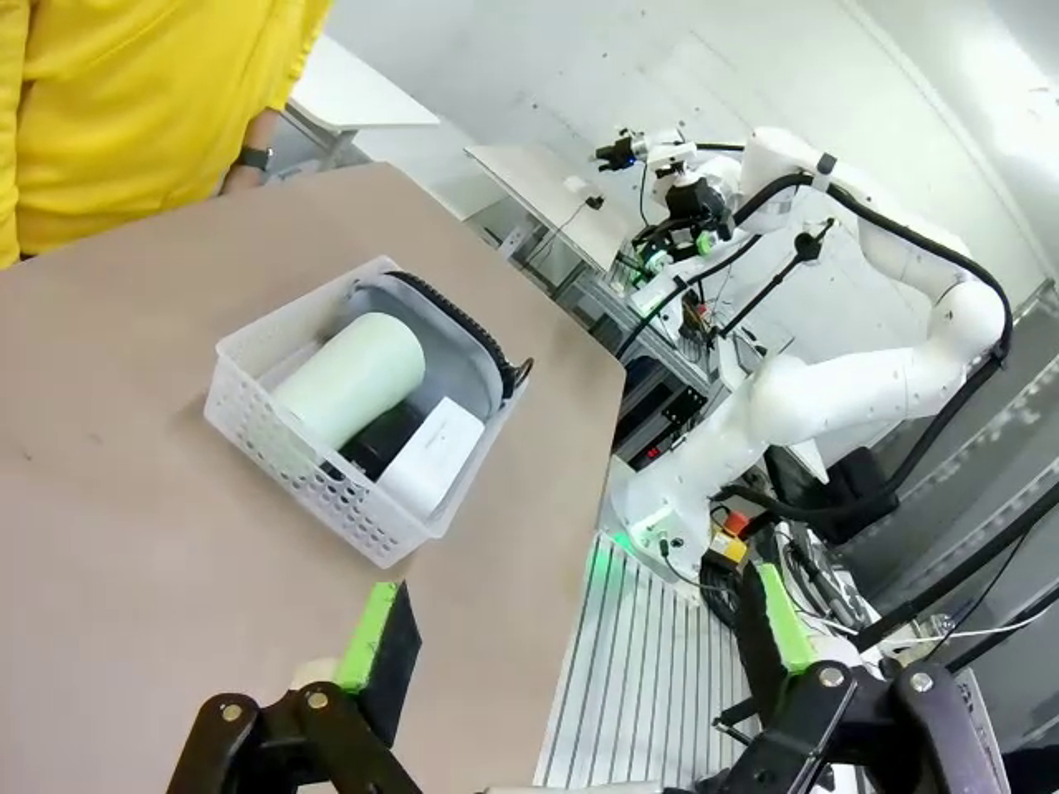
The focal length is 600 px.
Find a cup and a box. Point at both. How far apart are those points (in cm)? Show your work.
Cup: at (349, 381), depth: about 46.4 cm
Box: at (427, 459), depth: about 46.5 cm
Gap in the image plane: about 8.8 cm
Depth gap = 46.5 - 46.4 = 0.1 cm
Distance = sqrt(gap in the image plane^2 + depth gap^2) = sqrt(8.8^2 + 0.1^2) = 8.8 cm
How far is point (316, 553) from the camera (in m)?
0.422
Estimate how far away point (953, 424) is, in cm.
307.6
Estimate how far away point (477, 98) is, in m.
3.177
